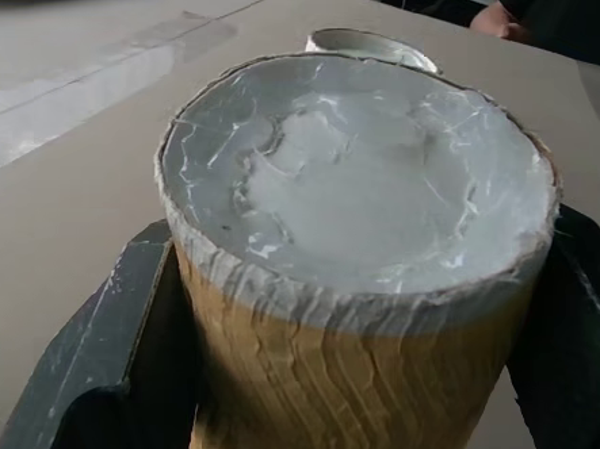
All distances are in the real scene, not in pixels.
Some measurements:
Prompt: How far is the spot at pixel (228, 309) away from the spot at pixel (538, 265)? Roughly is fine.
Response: About 0.04m.

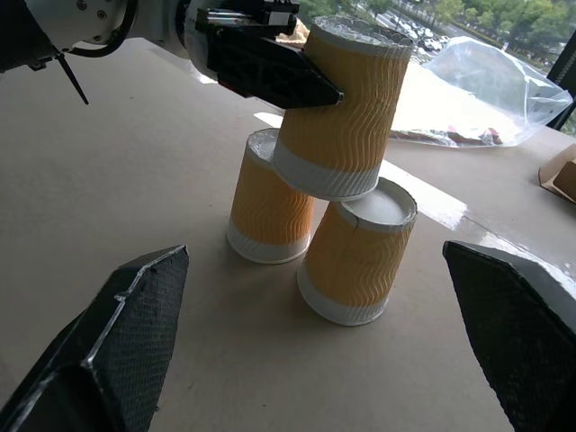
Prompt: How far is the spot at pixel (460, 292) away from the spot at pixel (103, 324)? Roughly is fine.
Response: About 0.08m.

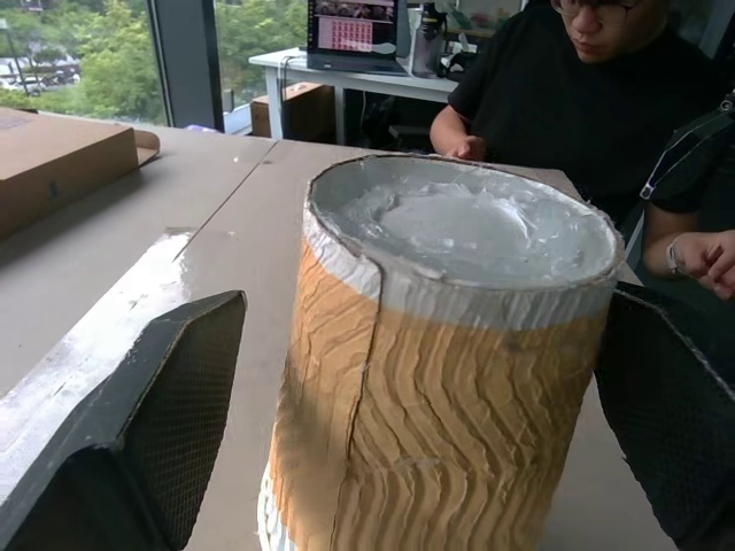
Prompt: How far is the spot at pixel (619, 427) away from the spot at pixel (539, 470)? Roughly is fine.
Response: About 0.02m.

